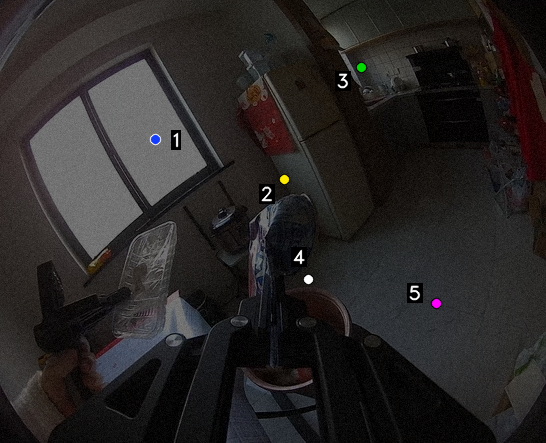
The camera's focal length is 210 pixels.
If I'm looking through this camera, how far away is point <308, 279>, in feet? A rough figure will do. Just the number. 5
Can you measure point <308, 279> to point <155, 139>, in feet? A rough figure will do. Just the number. 5
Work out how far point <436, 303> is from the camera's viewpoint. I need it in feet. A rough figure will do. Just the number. 3
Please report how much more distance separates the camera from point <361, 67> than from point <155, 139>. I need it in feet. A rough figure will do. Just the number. 3
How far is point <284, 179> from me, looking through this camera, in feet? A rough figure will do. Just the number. 6
